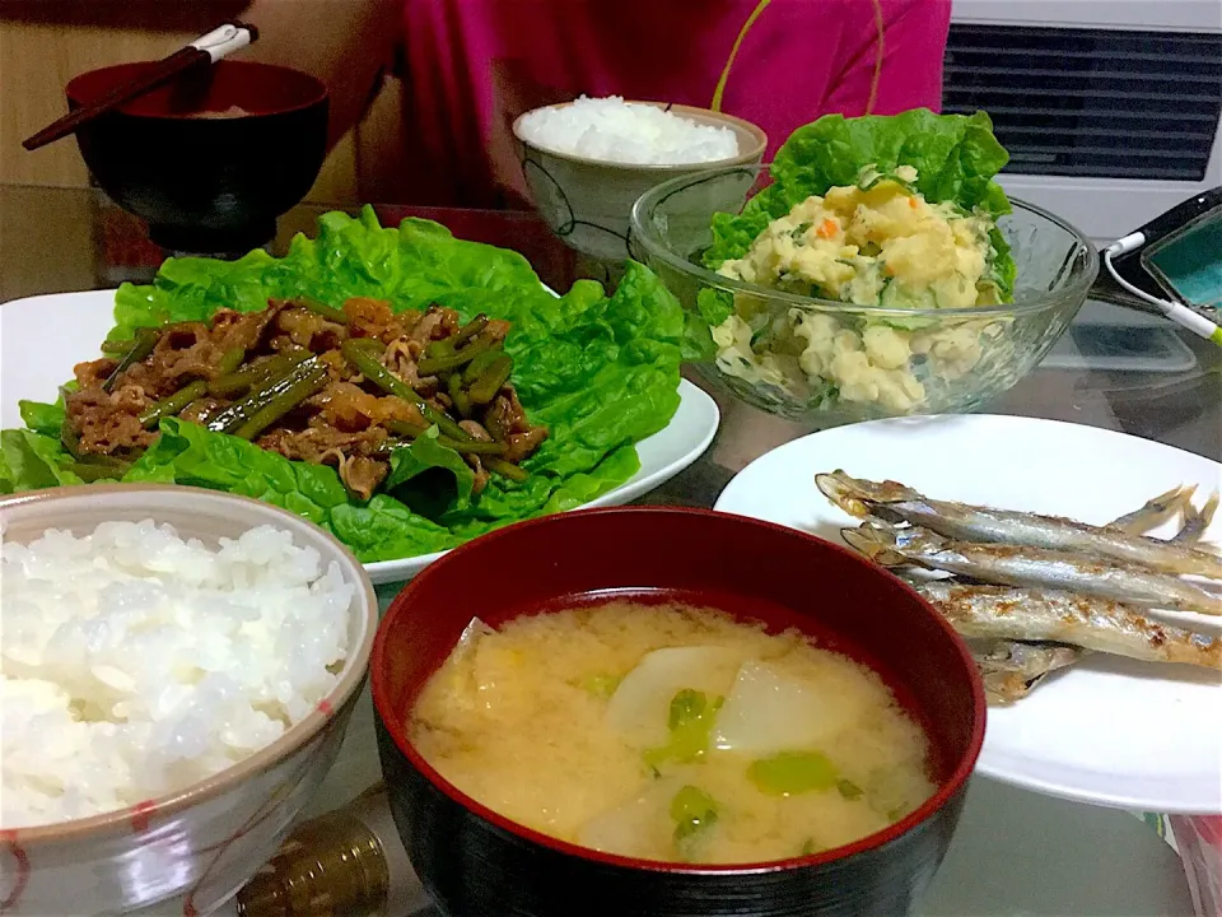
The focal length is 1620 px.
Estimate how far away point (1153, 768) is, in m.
0.53
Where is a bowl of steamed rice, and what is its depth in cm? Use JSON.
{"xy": [623, 163], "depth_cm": 75.7}
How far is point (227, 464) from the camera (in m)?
0.63
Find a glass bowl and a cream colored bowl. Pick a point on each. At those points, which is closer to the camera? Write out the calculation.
Glass bowl: pixel (856, 338), depth ≈ 66.6 cm
Cream colored bowl: pixel (618, 186), depth ≈ 76.5 cm
Depths: 66.6 < 76.5
Closer to the camera: glass bowl
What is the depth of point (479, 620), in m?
0.53
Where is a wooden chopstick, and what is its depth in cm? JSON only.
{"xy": [152, 80], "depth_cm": 74.2}
